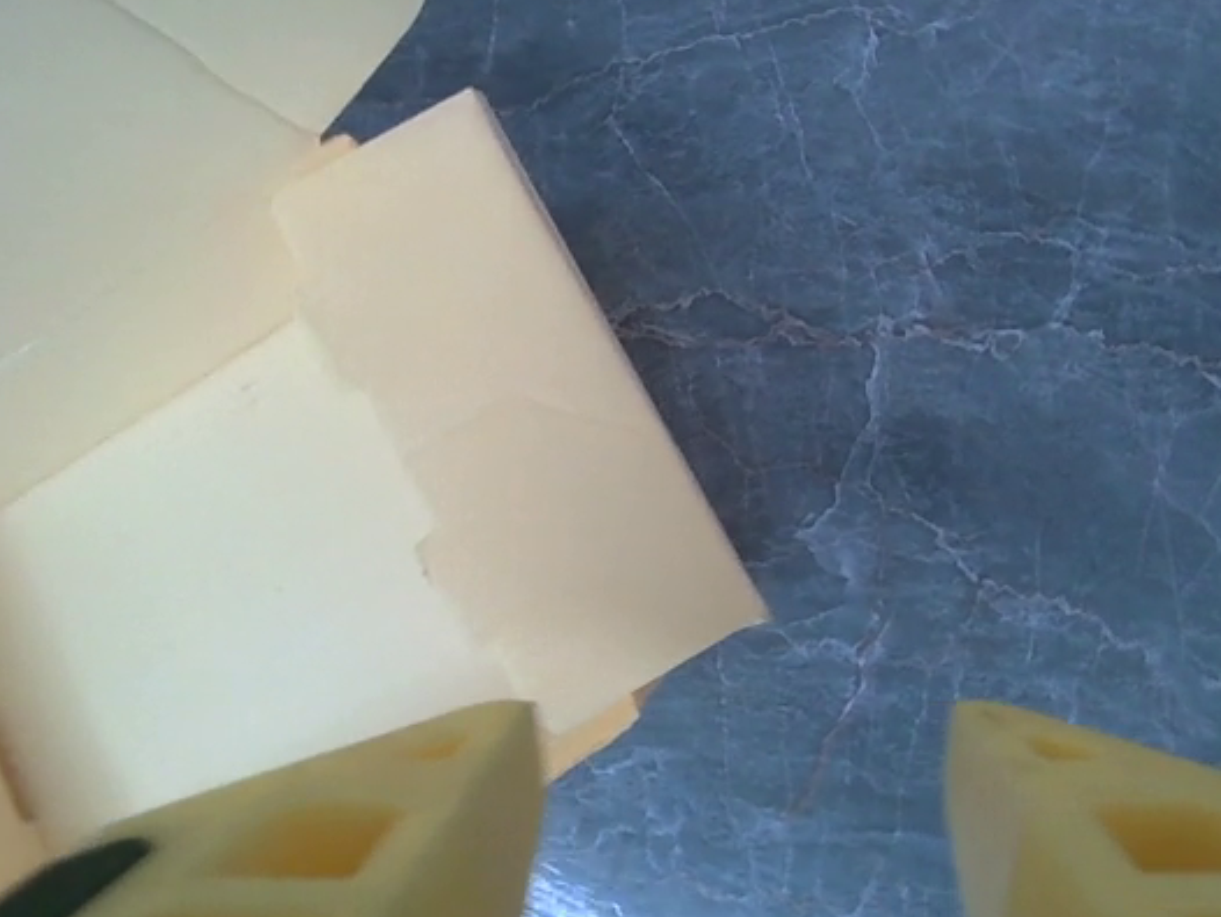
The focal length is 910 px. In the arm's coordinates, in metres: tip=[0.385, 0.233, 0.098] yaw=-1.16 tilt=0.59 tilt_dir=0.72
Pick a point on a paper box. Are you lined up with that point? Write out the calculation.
Paper box: at (340, 477)
Going straight down, the gripper lands at: (831, 633)
Error right in the image ≈ -0.102 m
Error up in the image ≈ 0.030 m
Image right, in the arm's axes = (cos(yaw), sin(yaw)) = (cos(-1.16), sin(-1.16)) = (0.399, -0.917)
Image up, in the arm's axes = (-sin(yaw), cos(yaw)) = (0.917, 0.399)
Move = error right · image right + error up · image up = -0.102 · (0.399, -0.917) + 0.030 · (0.917, 0.399) = (-0.013, 0.106) m
New position = tip + move = (0.385, 0.233) + (-0.013, 0.106) = (0.372, 0.339) m
Length of the move = √((-0.013)² + 0.106²) = 0.107 m
Lined up (within 0.02 m)? 0.107 ≥ 0.02, so no
